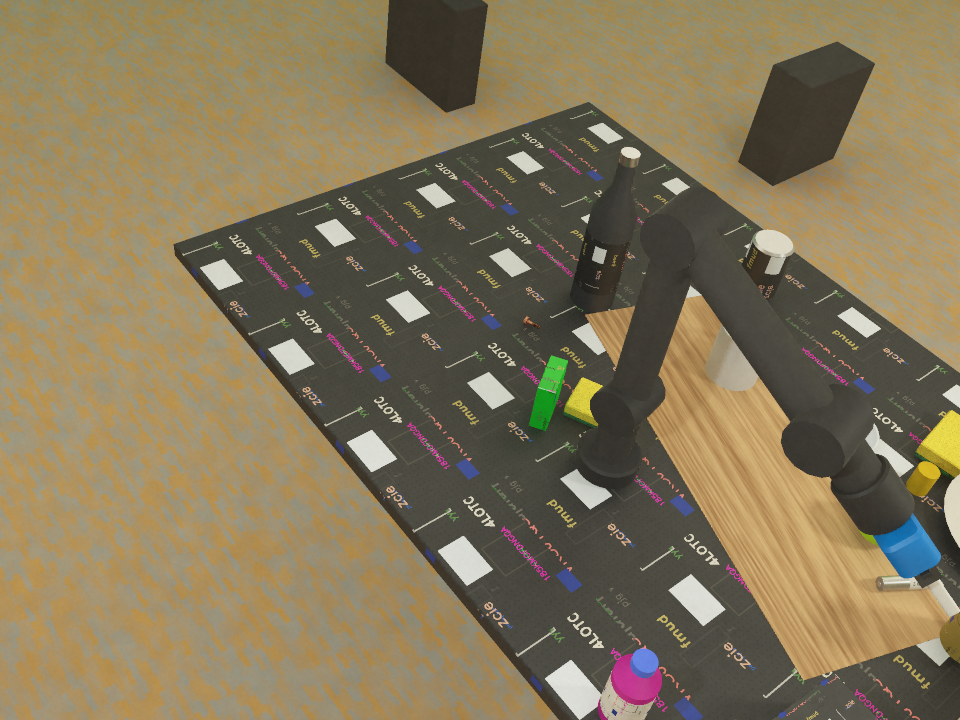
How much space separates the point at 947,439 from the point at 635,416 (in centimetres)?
57.6

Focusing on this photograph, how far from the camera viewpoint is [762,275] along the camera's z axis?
176.9cm

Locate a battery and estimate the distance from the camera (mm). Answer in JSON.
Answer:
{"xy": [897, 583], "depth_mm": 1396}

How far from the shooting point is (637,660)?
1147mm

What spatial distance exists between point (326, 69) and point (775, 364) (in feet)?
9.38

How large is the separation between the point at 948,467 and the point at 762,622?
1.465 feet

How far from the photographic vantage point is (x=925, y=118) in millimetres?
3916

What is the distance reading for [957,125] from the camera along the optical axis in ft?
12.82

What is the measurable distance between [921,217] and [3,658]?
3.03 metres

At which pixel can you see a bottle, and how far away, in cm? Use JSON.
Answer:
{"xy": [607, 239], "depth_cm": 162.7}

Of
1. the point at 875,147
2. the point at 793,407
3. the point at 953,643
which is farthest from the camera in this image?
the point at 875,147

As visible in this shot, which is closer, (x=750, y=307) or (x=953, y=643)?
(x=750, y=307)

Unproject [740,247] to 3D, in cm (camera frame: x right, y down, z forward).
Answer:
(49.3, -21.3, 191.9)

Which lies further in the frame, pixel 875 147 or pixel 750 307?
pixel 875 147

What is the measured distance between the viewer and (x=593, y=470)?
145.5 centimetres

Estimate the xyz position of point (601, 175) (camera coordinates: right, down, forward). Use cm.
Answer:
(24.3, -36.9, 202.9)

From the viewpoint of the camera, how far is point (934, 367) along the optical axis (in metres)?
1.75

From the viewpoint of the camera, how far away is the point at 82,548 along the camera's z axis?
7.119 feet

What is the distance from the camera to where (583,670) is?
1.27 metres
